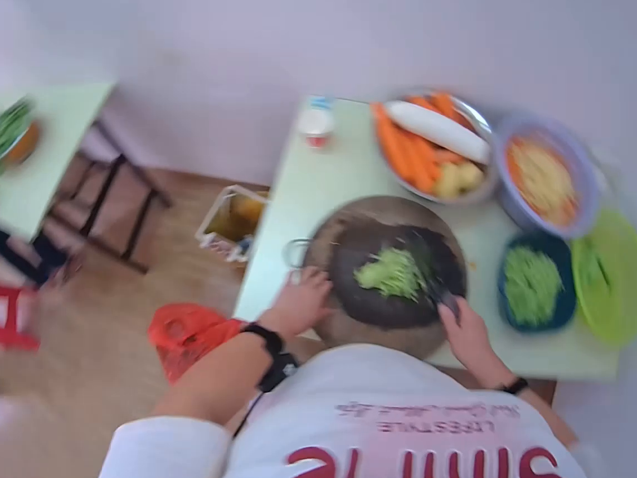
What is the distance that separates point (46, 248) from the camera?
1189 mm

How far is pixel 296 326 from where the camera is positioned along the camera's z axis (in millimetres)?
498

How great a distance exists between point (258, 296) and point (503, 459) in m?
0.54

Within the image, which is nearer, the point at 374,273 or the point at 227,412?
the point at 227,412

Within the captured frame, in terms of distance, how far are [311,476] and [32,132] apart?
119.4cm

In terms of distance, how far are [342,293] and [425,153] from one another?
0.34m

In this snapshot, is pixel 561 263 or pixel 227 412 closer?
pixel 227 412

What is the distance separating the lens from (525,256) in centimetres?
64.8

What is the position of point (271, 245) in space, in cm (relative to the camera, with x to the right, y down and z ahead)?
(-9.6, 1.4, 69.2)

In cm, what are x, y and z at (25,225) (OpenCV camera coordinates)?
(-119.2, -3.0, 102.3)

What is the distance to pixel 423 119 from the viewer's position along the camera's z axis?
26.54 inches

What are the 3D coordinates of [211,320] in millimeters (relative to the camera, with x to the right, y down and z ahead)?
(-386, 305, 1189)

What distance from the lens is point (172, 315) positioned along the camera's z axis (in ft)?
3.79

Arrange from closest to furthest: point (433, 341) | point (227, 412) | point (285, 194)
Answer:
point (227, 412) → point (433, 341) → point (285, 194)

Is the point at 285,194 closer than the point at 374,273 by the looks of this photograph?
No

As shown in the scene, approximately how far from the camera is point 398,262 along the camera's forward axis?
643 millimetres

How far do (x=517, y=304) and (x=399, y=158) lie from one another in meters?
0.41

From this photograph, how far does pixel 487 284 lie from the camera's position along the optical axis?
0.65 metres

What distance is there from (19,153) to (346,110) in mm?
1040

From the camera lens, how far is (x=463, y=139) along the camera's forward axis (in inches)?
26.59

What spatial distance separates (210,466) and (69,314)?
4.757ft

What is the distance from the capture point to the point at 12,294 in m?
1.12

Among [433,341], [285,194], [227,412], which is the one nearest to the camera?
[227,412]
